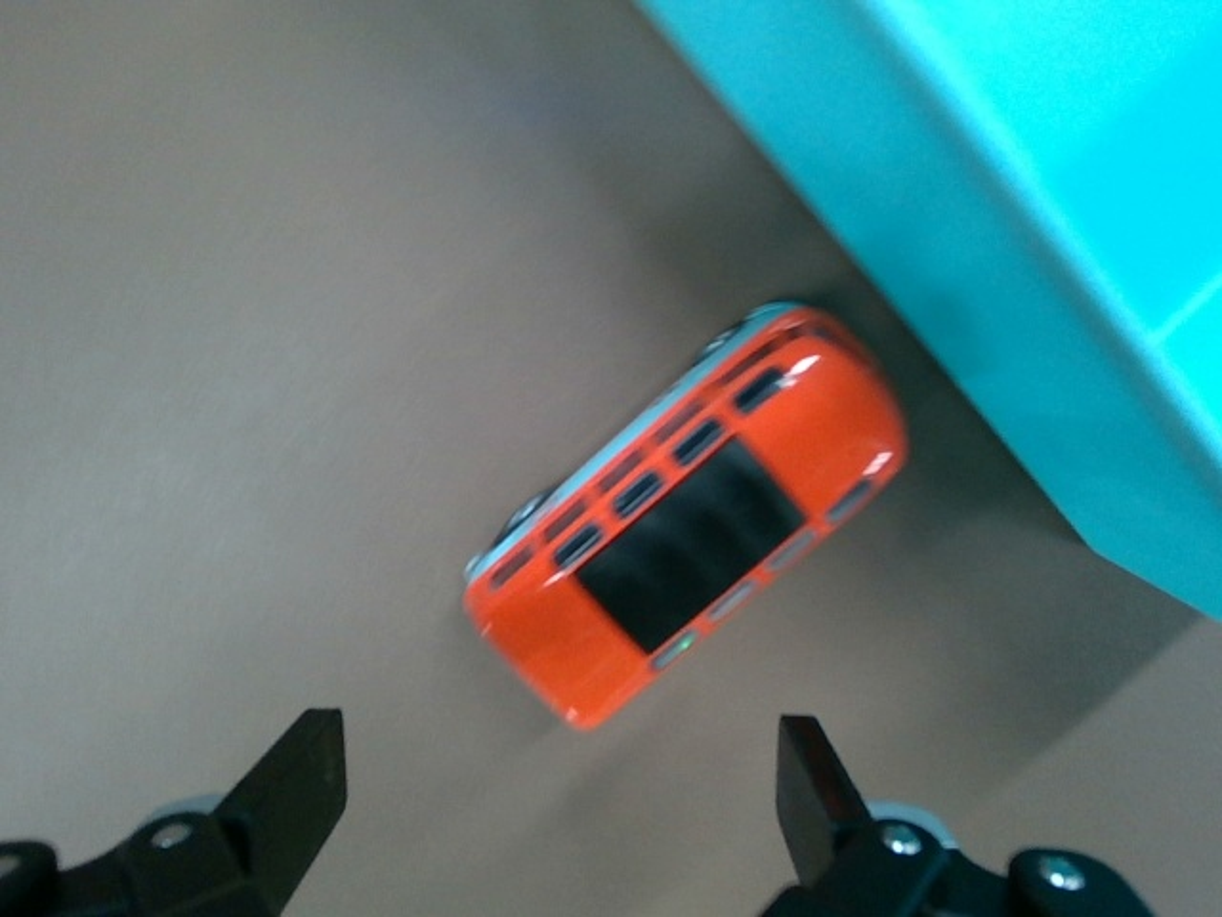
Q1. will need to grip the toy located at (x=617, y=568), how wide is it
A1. The physical width of the toy located at (x=617, y=568) comes out to 52 mm.

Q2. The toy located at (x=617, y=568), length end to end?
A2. Measured along its longest side, the toy located at (x=617, y=568) is about 113 mm.

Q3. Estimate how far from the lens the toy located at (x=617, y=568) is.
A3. Seen from the camera, the toy located at (x=617, y=568) lies at a depth of 170 mm.

